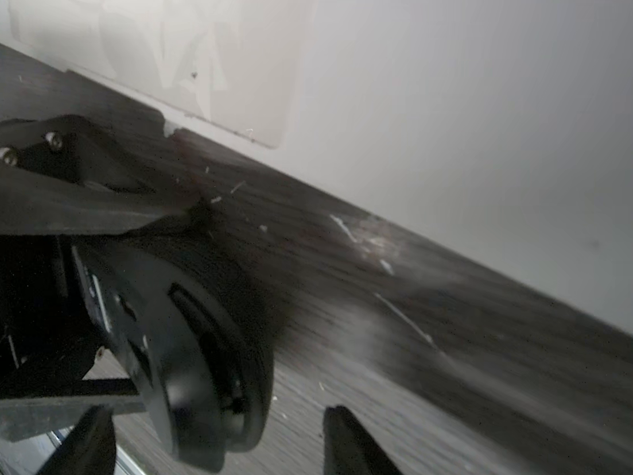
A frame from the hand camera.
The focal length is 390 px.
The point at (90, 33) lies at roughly 11.2 cm from the camera.
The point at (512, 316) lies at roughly 9.2 cm from the camera.
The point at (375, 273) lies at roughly 10.3 cm from the camera.
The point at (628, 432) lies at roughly 9.1 cm from the camera.
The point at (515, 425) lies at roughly 10.1 cm from the camera.
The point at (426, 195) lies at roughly 8.6 cm from the camera.
